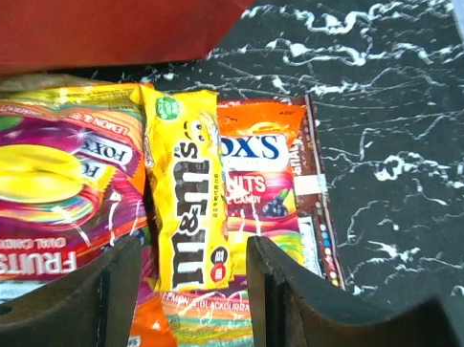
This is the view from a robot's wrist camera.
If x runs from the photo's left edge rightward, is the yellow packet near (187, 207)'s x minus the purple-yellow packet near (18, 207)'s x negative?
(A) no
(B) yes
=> (A)
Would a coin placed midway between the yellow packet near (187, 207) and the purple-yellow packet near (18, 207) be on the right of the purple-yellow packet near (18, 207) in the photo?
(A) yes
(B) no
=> (A)
